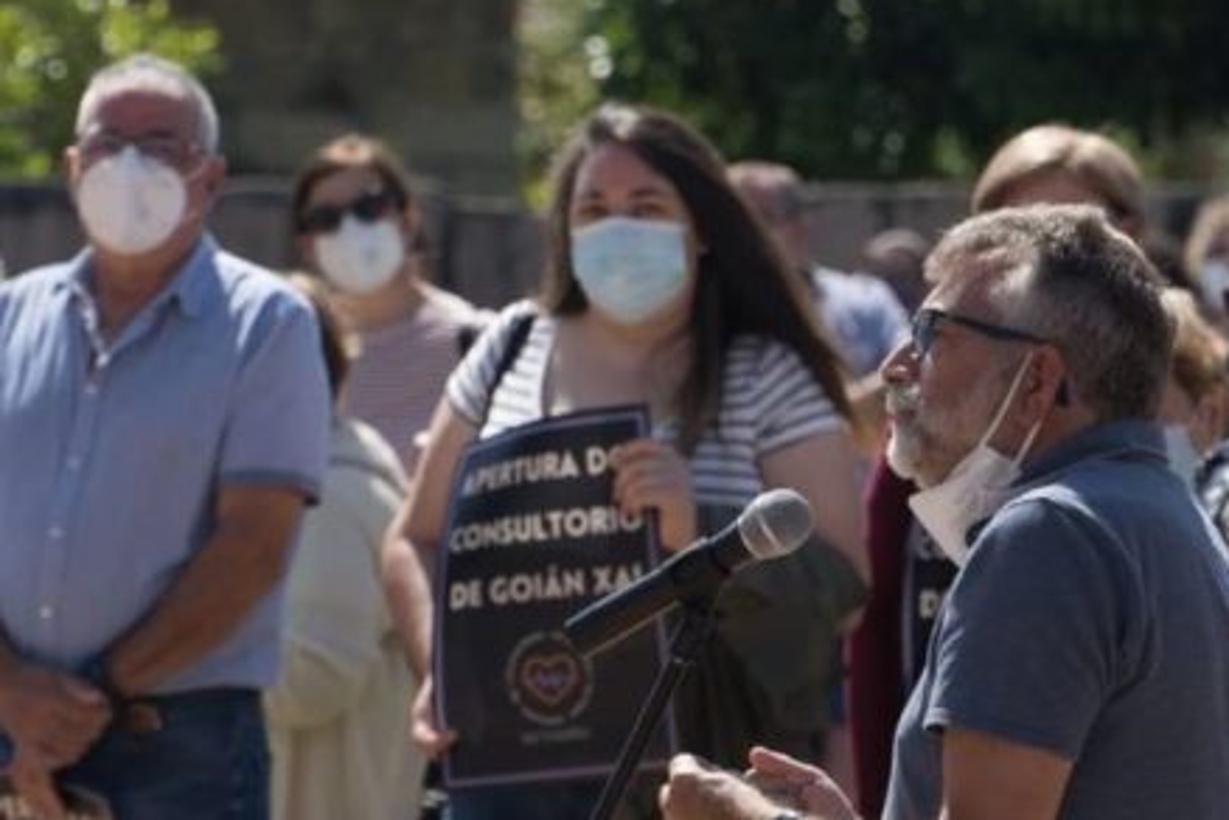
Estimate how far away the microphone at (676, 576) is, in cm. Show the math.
Edge pixels: (565, 636), (808, 507)
Real size parallel to the image plane ≈ 30.6 cm
Size in the image = √((808 - 565)² + (636 - 507)²) = 275 px
Focal length ≈ 7600 px
Depth = focal length · real size / size in the image = 7600 · 30.6 / 275 = 845.7 cm
